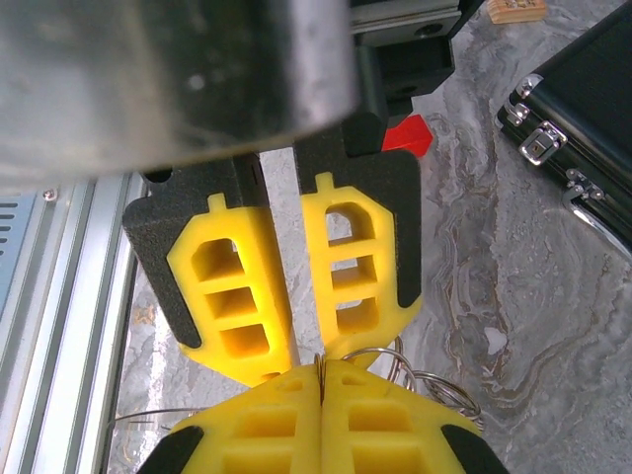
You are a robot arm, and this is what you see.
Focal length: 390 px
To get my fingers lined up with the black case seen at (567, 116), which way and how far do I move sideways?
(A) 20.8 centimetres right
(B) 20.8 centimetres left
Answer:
A
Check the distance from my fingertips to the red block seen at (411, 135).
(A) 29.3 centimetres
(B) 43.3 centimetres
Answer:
A
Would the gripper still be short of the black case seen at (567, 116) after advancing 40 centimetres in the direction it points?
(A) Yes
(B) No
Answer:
B
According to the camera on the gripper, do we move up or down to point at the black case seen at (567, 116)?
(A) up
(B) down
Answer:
A
